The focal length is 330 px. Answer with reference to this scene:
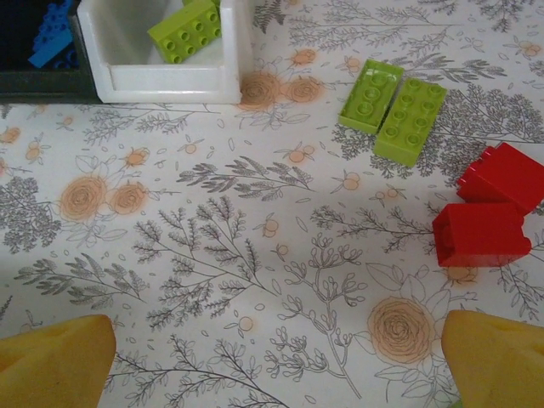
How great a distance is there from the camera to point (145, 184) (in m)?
0.27

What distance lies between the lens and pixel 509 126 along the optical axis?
25.0 cm

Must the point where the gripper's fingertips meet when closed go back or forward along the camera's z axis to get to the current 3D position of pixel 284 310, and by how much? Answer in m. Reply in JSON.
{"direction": "forward", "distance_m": 0.124}

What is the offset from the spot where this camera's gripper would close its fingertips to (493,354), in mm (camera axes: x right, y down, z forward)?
(48, -2, -19)

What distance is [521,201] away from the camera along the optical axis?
193 millimetres

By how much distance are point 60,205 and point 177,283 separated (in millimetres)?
128

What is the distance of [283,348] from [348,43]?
0.867ft

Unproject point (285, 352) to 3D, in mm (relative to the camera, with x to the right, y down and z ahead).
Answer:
(7, 93, 207)

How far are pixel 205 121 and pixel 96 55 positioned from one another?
96 millimetres

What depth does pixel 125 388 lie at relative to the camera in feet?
0.69

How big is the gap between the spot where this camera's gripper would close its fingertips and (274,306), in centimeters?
13.0

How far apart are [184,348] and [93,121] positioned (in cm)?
22.3

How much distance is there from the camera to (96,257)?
0.25 metres

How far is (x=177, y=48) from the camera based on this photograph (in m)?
0.30

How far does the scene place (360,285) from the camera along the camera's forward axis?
0.22 m

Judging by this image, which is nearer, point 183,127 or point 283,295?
point 283,295

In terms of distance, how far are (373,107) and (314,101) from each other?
5.2 centimetres

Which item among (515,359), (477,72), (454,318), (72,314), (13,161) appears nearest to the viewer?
(515,359)

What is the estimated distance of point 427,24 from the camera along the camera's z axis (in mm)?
302

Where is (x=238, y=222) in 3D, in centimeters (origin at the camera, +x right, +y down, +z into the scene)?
(-2.7, 1.4, 24.7)

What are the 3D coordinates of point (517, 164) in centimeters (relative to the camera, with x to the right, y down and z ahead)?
(15.0, -2.4, 20.3)

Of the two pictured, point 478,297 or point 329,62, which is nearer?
point 478,297

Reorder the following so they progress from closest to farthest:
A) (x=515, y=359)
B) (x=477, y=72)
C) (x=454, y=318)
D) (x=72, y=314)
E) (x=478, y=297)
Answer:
(x=515, y=359), (x=454, y=318), (x=478, y=297), (x=72, y=314), (x=477, y=72)

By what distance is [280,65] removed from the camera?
30.4cm

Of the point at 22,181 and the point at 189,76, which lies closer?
the point at 189,76

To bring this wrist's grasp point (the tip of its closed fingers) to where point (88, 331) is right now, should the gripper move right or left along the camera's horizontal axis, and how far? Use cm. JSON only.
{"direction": "left", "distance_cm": 4.8}

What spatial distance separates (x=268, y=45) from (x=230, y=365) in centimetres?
27.6
